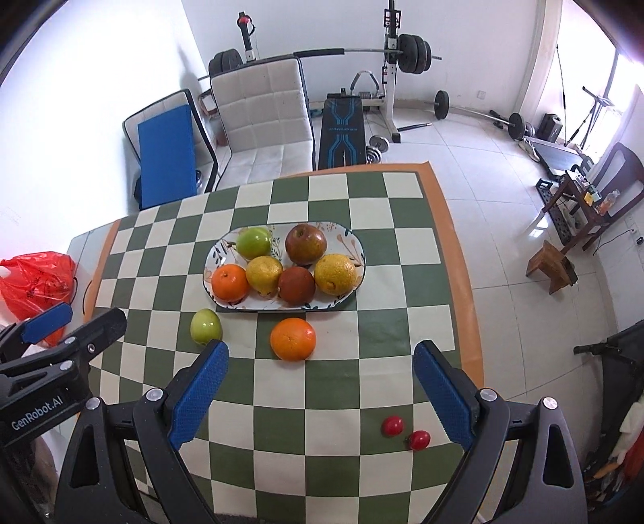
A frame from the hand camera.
**Question:** If the oval patterned plate near column 346, row 238 marks the destination, how far should the loose green apple near column 205, row 325 travel left/right, up/down and forward/back as the camera sees it?
**Answer:** 22.3cm to the right, 14.0cm up, 6.3cm forward.

**Question:** Given the location of the loose orange near column 292, row 337, what camera-frame translation (left/right, up/down, forward/back) would bring the loose green apple near column 205, row 325 to it?
**Answer:** 14.0cm to the right, 0.6cm down, 2.4cm back.

**Question:** Is the loose orange near column 292, row 337 too wide for fingers limited to a 2.7cm opening?
**Answer:** Yes.

